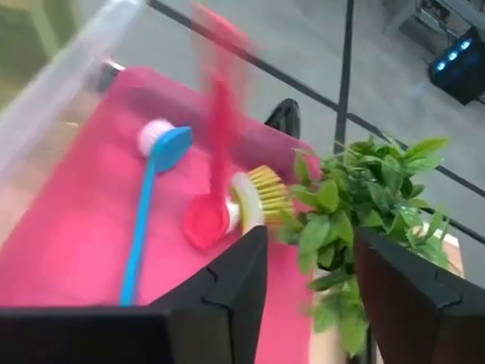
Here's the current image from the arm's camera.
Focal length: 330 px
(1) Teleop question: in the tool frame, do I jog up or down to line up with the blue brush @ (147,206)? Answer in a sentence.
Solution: You'd move down.
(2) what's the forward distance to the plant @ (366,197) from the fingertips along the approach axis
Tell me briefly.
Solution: 122mm.
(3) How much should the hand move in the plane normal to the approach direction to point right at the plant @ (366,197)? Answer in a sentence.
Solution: It's 51mm to the right and 37mm down in the gripper's frame.
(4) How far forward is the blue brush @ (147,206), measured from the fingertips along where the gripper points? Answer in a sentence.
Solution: That'd be 150mm.
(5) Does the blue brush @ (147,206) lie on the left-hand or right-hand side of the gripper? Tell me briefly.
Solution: Going by the photo, left.
